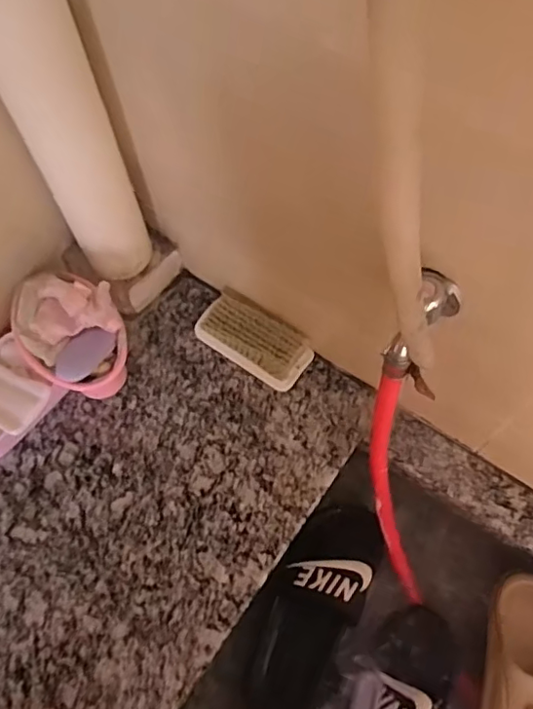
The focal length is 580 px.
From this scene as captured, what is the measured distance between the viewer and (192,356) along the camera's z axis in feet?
2.323

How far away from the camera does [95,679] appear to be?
1.843 ft

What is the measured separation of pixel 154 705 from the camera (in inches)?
21.56

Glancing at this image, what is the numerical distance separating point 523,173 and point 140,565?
507mm

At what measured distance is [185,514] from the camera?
0.628 m

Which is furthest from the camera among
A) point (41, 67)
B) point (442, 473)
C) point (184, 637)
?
point (442, 473)

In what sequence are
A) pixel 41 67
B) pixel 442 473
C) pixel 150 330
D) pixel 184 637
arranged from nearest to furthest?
pixel 41 67
pixel 184 637
pixel 442 473
pixel 150 330

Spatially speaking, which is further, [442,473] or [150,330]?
[150,330]

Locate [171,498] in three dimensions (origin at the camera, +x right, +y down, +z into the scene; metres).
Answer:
(-0.099, 0.157, 0.635)

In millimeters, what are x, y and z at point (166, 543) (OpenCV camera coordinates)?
(-103, 200, 615)

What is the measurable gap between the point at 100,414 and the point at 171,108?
1.115 ft

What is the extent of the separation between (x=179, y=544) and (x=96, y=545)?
0.279ft

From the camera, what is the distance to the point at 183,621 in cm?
58.0

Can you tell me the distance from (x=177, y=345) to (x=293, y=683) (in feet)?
1.350

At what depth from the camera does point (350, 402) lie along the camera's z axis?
67.7 cm

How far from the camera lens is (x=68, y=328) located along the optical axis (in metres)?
0.624

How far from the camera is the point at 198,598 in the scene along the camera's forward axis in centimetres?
58.9

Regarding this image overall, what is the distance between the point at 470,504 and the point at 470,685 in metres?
0.234

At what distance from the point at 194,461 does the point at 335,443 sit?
15.9 centimetres

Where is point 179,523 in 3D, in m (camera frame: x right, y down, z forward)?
(-0.090, 0.181, 0.624)

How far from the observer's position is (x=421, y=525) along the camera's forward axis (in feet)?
2.482

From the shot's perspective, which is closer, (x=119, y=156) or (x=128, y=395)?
(x=119, y=156)

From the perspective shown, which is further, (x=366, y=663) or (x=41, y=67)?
(x=366, y=663)
